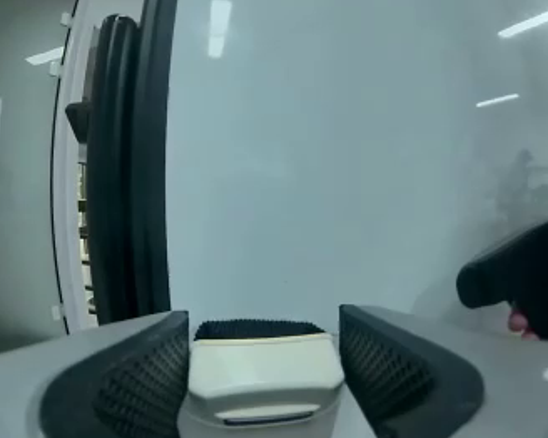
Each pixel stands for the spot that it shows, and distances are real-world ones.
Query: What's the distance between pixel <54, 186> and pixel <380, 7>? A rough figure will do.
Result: about 1.54 m
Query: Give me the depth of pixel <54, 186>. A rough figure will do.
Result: about 1.06 m
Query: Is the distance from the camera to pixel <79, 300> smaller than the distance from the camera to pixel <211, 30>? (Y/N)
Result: N
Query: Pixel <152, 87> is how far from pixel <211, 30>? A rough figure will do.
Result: about 0.05 m
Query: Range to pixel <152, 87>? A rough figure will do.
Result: about 0.11 m
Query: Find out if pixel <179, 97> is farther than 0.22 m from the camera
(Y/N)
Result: N
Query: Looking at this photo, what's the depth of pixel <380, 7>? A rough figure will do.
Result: about 0.13 m
